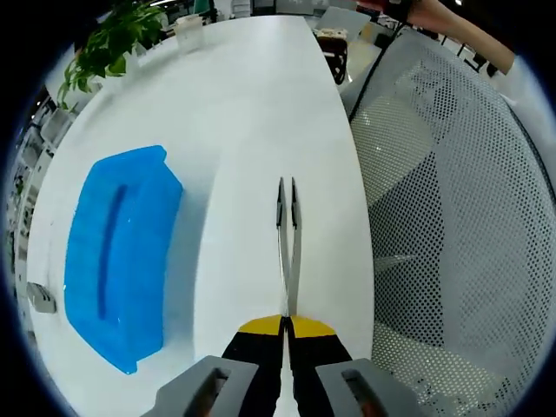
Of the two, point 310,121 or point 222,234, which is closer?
point 222,234

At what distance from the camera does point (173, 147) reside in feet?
0.542

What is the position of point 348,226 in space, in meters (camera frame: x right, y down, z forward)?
(0.049, 0.000, 0.144)

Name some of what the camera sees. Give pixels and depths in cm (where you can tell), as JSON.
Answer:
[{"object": "tweezers", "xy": [281, 214], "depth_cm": 14.3}, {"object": "mesh chair", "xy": [452, 217]}, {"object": "container", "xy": [117, 253]}]

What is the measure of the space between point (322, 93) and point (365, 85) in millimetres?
62

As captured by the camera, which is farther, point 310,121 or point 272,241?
point 310,121

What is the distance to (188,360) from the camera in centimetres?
10.4

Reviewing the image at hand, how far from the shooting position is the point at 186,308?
0.118m

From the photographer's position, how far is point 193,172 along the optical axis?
6.08 inches

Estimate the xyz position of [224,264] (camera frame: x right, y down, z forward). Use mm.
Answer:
(-48, 29, 130)

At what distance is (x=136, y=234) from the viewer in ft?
0.289

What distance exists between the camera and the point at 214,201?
146 mm

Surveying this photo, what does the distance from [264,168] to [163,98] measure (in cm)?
26.2

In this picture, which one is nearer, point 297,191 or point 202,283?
point 202,283

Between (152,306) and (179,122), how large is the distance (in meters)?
0.215

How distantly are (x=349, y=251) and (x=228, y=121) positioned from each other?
187 mm

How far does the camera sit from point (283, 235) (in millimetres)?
139

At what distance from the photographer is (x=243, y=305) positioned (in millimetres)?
122
